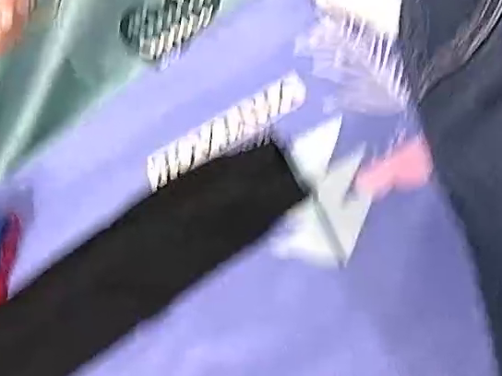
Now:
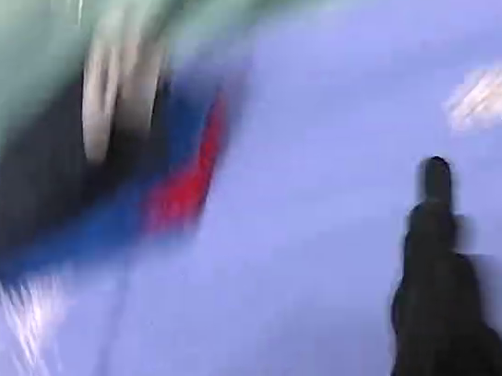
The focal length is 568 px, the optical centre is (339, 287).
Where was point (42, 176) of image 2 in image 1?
out of view
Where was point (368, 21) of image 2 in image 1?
[104, 125]
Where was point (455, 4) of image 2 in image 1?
[160, 92]
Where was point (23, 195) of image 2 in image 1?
out of view
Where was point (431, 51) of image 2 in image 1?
[142, 136]
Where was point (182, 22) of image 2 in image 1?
out of view
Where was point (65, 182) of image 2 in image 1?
out of view
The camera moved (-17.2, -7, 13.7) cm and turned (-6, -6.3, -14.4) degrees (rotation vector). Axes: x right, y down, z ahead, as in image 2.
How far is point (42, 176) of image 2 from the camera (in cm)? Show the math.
Same point in image 1: out of view, so can't triangulate
Depth: about 39.2 cm
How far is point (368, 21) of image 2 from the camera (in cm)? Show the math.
Same point in image 1: (104, 125)
Lens distortion: too large to triangulate
Depth: about 47.0 cm
